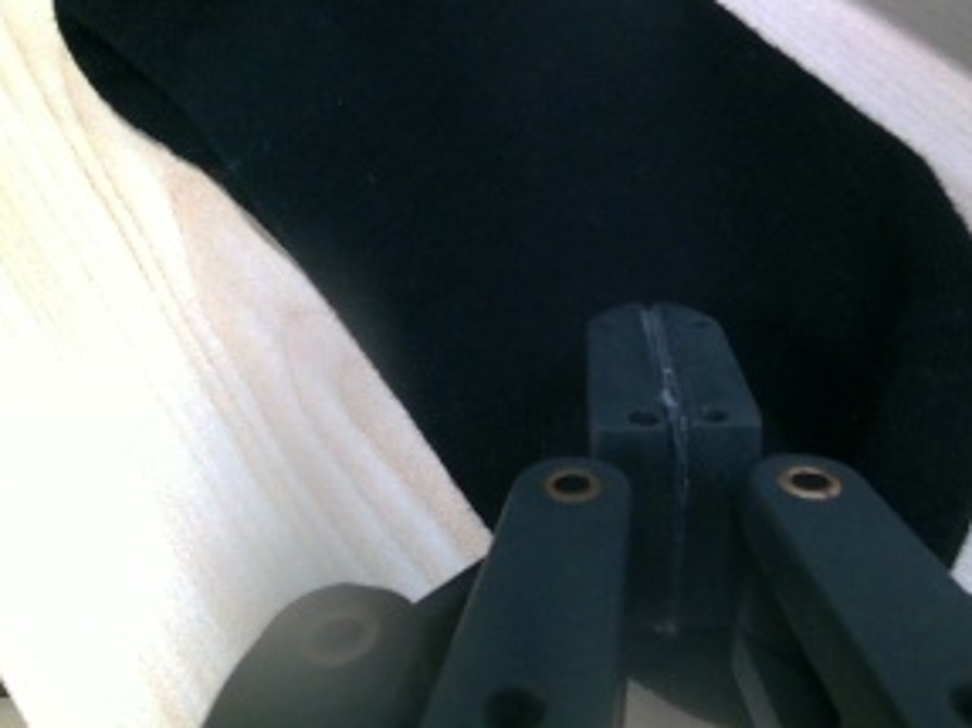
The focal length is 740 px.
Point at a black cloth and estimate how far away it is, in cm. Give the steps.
Pixel: (513, 137)
Endpoints: (364, 347), (729, 18)
Span in the image = √((729 − 364)² + (347 − 18)²) = 491 px
Physical span ≈ 8.0 cm
Depth = focal length × physical span ÷ span in the image = 740 × 8.0 ÷ 491 = 12.1 cm
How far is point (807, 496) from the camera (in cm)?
5.8
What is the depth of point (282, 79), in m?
0.131
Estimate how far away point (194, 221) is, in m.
0.135
